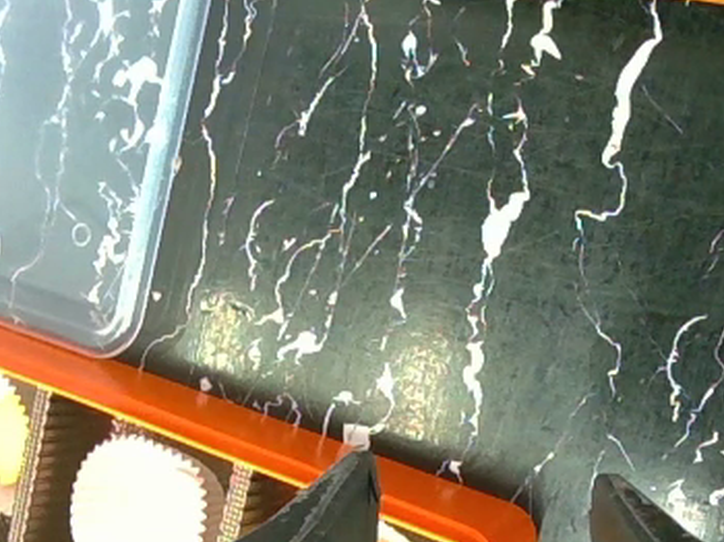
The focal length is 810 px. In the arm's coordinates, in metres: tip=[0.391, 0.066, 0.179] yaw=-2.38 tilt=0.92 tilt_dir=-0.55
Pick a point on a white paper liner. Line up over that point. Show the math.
White paper liner: pixel (147, 503)
Where the gripper would land: (619, 437)
Gap right in the image ≈ -0.192 m
Gap up in the image ≈ -0.029 m
Image right, in the arm's axes = (cos(yaw), sin(yaw)) = (cos(-2.38), sin(-2.38)) = (-0.724, -0.690)
Image up, in the arm's axes = (-sin(yaw), cos(yaw)) = (0.690, -0.724)
Move = gap right · image right + gap up · image up = -0.192 · (-0.724, -0.690) + (-0.029) · (0.690, -0.724) = (0.119, 0.153) m
Goal = tip + move = (0.391, 0.066) + (0.119, 0.153) = (0.510, 0.219) m
Distance to move = √(0.119² + 0.153²) = 0.194 m
Lined up before the move (within 0.02 m)? 0.194 ≥ 0.02, so no
